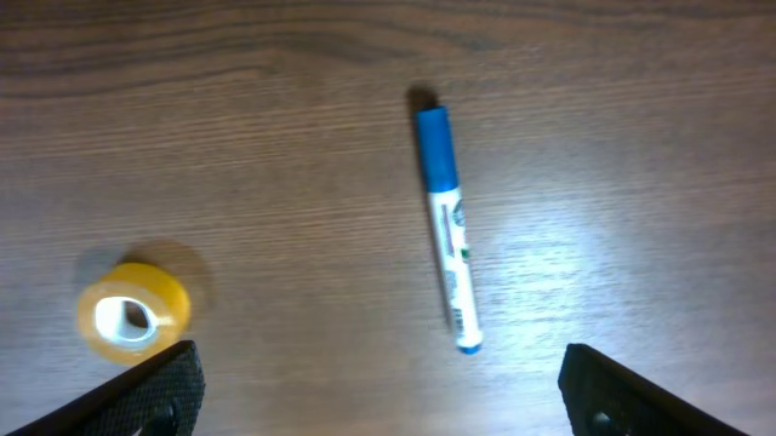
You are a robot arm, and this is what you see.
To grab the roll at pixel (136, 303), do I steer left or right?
left
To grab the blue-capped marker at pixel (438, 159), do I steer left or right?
right
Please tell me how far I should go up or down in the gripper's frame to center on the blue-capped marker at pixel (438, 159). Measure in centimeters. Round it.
2cm up
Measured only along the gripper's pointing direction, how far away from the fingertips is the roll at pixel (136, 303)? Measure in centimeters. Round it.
11cm
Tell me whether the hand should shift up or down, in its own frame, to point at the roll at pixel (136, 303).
down
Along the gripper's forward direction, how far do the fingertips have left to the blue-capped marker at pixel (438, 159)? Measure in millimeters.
102mm
